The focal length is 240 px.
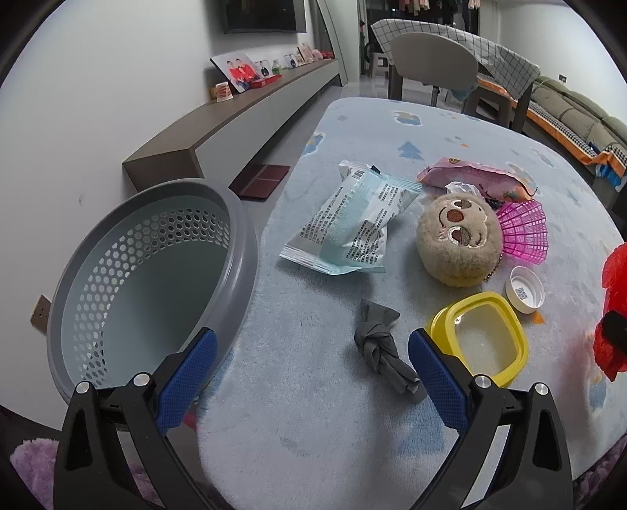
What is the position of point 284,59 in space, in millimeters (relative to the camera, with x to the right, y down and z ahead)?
(-220, -1502, 1298)

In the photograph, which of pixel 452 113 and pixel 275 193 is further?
pixel 275 193

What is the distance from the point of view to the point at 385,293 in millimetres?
155

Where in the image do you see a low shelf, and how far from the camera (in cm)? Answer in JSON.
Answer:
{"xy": [235, 118], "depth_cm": 63.5}

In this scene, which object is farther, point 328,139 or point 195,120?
point 195,120

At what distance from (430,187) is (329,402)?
225 mm

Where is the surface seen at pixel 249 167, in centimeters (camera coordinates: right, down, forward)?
(-31.8, -46.6, 109.1)

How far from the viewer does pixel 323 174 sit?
246 mm

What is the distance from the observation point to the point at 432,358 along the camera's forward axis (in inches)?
3.36

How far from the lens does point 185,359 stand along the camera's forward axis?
0.08m

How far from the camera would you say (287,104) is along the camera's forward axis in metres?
1.00

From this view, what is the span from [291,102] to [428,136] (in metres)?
1.03

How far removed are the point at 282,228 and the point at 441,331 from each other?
0.14 meters

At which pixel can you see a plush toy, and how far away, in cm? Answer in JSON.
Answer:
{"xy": [459, 239], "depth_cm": 13.3}

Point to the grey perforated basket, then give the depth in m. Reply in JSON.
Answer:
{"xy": [118, 283], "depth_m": 0.254}

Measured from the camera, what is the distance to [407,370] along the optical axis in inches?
4.30

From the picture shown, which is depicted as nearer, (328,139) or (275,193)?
(328,139)

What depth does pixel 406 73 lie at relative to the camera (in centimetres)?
72.3

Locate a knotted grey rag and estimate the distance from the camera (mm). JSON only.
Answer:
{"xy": [382, 345], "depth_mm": 120}

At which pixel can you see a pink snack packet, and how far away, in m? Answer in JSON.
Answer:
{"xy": [474, 181], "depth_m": 0.180}

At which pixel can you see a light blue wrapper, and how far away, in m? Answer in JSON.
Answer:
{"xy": [353, 224], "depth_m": 0.155}

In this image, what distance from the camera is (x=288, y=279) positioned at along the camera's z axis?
167 mm

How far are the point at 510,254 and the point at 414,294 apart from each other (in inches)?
4.60
